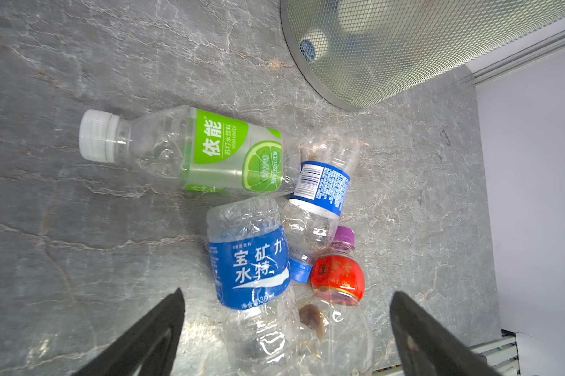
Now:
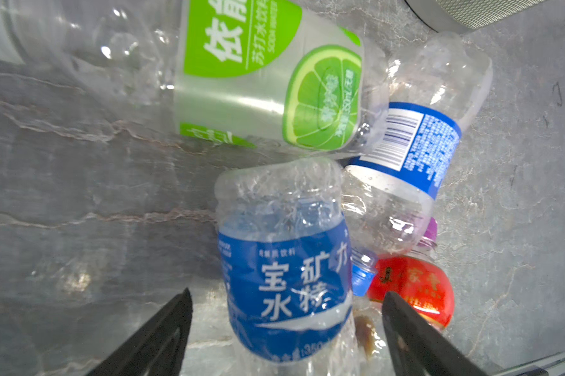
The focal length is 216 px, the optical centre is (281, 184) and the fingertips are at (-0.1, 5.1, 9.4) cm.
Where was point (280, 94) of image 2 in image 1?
[239, 167]
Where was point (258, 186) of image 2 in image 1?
[230, 213]
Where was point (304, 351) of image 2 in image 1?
[260, 300]
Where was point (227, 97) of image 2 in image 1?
[213, 171]
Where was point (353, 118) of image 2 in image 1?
[279, 174]
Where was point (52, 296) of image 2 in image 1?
[104, 294]
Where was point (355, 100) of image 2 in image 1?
[279, 165]
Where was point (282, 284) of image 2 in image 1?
[245, 261]
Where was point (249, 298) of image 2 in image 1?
[228, 273]
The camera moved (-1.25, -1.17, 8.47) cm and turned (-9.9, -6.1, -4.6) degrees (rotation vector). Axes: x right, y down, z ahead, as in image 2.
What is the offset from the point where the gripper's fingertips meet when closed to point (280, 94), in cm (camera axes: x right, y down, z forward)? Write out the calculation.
In image 1: (239, 167)
Lens distortion: small, but non-square pixels can throw off triangulation
Depth ≈ 8.2 cm
Right of the camera ≈ -0.1 cm
Down from the camera ≈ -3.2 cm
From the fingertips = (right, down, depth) - fingertips = (-0.1, -3.2, 8.2) - (-0.1, 5.1, 9.4) = (0.0, -8.3, -1.2) cm
Would the fingertips close on that exact spot? no
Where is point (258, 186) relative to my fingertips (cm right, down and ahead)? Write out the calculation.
In image 1: (230, 213)
Lens distortion: small, but non-square pixels can throw off triangulation
Depth ≈ 8.6 cm
Right of the camera = (x - centre x) · depth / focal length = (258 - 281) · 8.6 / 216 = -0.9 cm
Down from the camera = (y - centre y) · depth / focal length = (186 - 184) · 8.6 / 216 = 0.1 cm
From the fingertips = (right, down, depth) - fingertips = (-0.9, 0.1, 8.6) - (-0.1, 5.1, 9.4) = (-0.8, -5.0, -0.8) cm
Would the fingertips close on that exact spot? no
